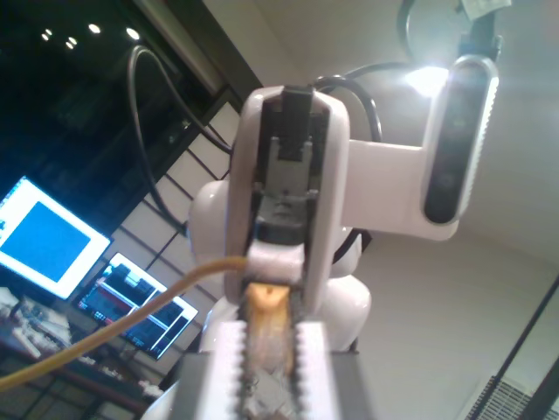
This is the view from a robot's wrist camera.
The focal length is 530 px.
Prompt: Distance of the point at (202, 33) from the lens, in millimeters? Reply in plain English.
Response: In camera coordinates, the point at (202, 33) has a depth of 2786 millimeters.

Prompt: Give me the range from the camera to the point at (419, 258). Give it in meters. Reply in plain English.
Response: The camera is separated from the point at (419, 258) by 3.427 meters.

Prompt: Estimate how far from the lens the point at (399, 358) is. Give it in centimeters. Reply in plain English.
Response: The distance between the lens and the point at (399, 358) is 305.7 centimeters.

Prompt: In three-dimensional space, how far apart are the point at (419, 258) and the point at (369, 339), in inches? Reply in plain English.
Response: The vector from the point at (419, 258) to the point at (369, 339) has a length of 24.7 inches.

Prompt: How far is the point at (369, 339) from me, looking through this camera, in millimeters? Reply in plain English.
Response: The point at (369, 339) has a depth from the camera of 3212 millimeters.

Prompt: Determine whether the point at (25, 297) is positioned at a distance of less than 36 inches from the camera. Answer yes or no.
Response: No

